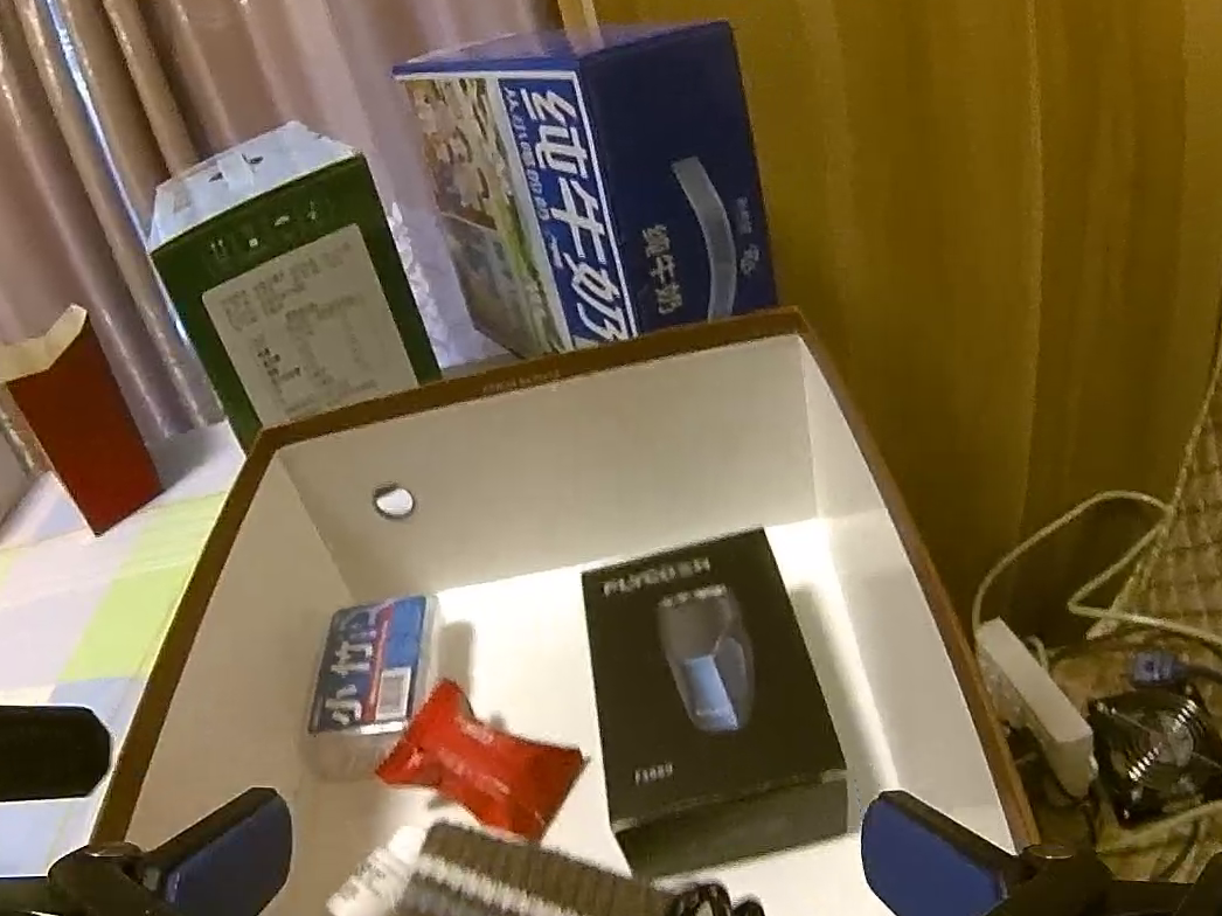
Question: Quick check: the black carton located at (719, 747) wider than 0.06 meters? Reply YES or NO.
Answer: YES

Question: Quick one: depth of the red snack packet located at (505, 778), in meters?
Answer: 0.327 meters

